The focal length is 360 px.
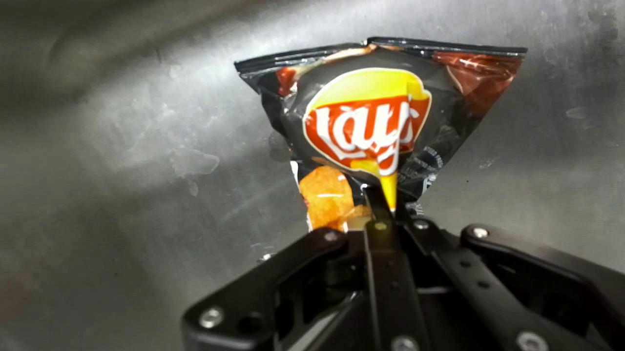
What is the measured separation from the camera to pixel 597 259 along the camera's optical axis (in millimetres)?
268

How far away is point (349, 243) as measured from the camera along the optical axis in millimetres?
120

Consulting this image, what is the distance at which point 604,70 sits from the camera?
22.6 cm

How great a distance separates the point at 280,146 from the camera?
0.250 meters

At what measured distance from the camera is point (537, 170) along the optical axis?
249mm

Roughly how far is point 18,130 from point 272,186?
148 mm

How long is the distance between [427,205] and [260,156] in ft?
0.418

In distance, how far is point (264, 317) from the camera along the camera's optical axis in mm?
84

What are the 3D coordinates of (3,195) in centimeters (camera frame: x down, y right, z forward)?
(1.2, -15.2, 17.4)

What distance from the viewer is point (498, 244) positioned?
11.0 cm

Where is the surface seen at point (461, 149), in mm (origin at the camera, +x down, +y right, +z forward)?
(-15, 101, 247)

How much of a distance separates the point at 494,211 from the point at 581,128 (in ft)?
0.256

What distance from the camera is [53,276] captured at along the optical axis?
18.6 centimetres

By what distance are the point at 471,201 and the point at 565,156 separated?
0.068 metres

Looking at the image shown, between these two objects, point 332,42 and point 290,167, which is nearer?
point 332,42

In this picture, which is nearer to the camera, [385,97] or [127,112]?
[385,97]

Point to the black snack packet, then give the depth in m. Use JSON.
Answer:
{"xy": [366, 124], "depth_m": 0.134}
